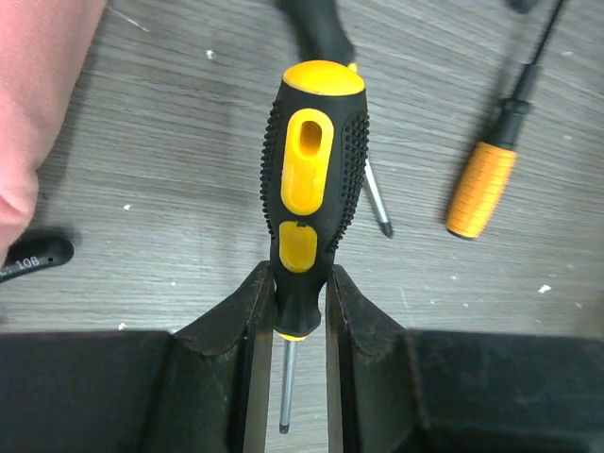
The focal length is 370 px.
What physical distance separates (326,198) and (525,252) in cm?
23.2

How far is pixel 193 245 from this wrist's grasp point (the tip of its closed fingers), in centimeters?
5.8

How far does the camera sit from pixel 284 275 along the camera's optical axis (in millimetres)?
120

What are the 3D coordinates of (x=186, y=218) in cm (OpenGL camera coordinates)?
(-5.3, 0.4, -17.1)

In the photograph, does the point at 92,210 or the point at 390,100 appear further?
the point at 390,100

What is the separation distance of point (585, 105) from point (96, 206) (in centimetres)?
27.9

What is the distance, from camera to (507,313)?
298mm

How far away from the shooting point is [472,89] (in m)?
0.192

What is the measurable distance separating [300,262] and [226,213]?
0.073 metres

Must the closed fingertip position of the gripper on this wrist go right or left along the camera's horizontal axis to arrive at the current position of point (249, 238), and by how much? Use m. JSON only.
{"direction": "left", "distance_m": 0.024}

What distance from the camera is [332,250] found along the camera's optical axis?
4.64 inches

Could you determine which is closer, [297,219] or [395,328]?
[395,328]

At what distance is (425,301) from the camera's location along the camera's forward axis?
0.255 metres

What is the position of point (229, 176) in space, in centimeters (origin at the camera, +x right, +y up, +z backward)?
(-3.3, 2.3, -16.9)

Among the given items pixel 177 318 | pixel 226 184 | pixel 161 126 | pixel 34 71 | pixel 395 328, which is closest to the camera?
pixel 395 328

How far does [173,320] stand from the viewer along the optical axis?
192mm

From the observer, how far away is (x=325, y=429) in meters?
0.282

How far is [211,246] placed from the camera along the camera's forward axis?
0.181m

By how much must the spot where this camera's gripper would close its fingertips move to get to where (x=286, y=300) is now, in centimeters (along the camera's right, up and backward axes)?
(-0.3, -0.8, 2.4)

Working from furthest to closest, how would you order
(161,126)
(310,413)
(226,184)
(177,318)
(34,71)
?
(310,413)
(177,318)
(226,184)
(161,126)
(34,71)

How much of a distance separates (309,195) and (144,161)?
3.47 inches

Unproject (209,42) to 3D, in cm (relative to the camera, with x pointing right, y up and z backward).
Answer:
(-3.6, 7.2, -14.3)

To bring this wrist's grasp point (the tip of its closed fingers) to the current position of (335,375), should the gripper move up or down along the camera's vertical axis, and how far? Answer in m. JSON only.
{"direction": "down", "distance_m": 0.024}

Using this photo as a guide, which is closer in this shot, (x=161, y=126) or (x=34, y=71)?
(x=34, y=71)

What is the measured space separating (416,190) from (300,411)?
17.3 centimetres

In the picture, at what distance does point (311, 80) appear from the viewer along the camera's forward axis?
0.090 m

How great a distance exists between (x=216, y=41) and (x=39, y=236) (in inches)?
4.24
